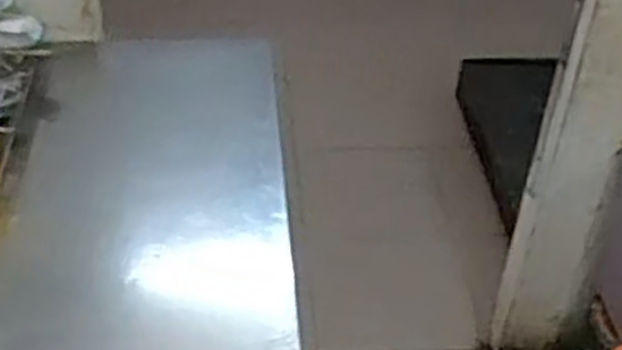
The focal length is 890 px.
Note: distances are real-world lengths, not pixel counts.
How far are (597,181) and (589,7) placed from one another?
35.0 cm

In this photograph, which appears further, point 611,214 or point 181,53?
point 611,214

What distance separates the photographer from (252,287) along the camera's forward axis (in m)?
1.818

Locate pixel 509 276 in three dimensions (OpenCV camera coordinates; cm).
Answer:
(38.1, 19.7, 171.0)

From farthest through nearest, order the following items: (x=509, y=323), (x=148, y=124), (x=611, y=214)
1. (x=509, y=323)
2. (x=611, y=214)
3. (x=148, y=124)

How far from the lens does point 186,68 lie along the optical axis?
1.350 meters

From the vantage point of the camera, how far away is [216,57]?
4.445 feet

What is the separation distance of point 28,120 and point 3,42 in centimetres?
12.0

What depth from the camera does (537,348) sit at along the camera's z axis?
1.839 m

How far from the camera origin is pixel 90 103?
1.308 meters

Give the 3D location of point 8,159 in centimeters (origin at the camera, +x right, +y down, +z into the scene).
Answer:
(-38.5, -2.0, 111.6)

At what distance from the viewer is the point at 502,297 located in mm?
1742

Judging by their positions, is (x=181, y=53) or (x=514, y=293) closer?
(x=181, y=53)

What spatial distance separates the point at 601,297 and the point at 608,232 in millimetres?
147

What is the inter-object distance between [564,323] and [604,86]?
1.655ft

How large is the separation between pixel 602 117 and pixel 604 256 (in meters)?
0.286

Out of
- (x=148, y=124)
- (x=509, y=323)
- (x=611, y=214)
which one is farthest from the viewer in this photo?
(x=509, y=323)

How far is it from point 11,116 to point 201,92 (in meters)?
0.275

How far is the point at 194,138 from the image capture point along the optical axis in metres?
1.297

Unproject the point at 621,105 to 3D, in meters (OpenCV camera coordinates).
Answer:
(0.528, -0.117, 1.535)

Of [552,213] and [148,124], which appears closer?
[148,124]

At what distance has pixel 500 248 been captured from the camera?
2.419 m

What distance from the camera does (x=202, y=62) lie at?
4.447 feet
